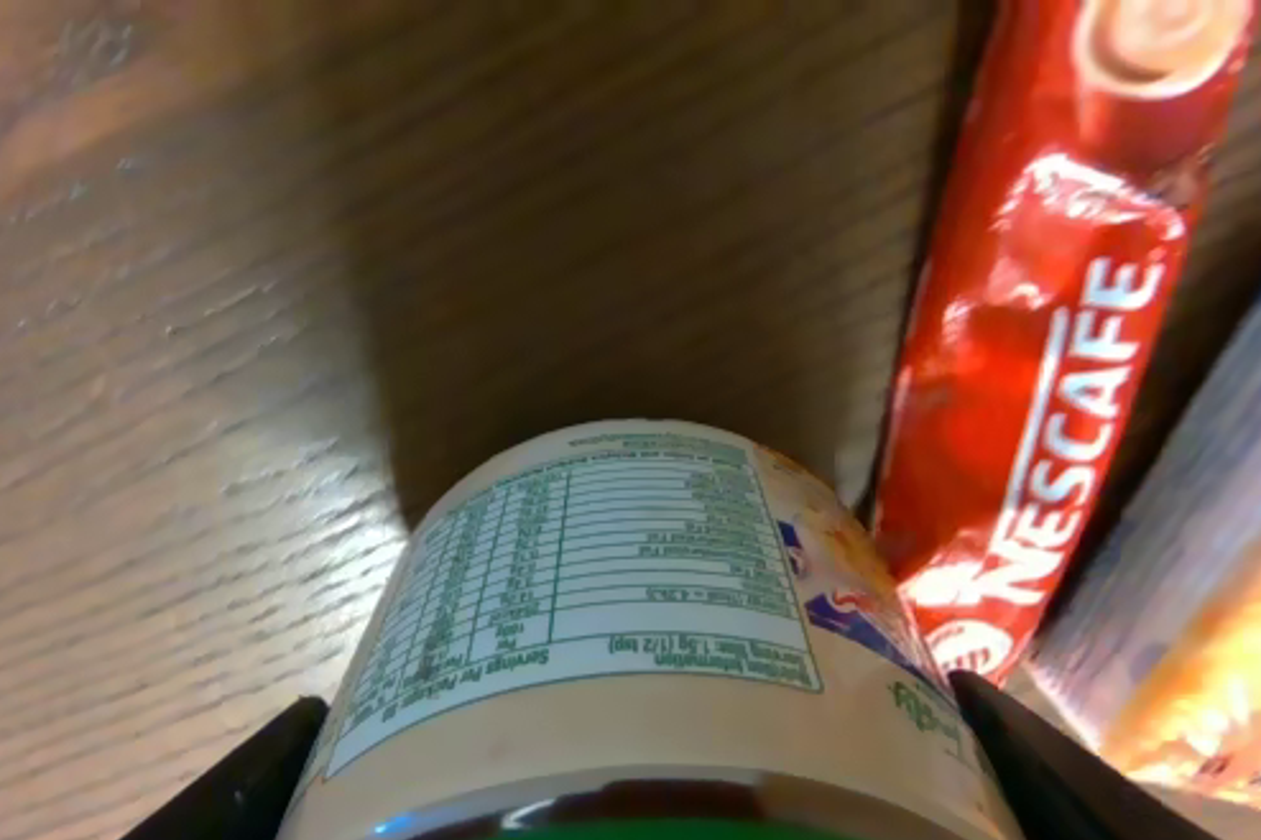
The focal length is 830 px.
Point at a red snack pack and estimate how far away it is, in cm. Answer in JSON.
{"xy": [1109, 72], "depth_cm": 8.8}
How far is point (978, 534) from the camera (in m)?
0.111
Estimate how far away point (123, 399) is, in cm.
10.8
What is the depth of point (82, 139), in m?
0.095
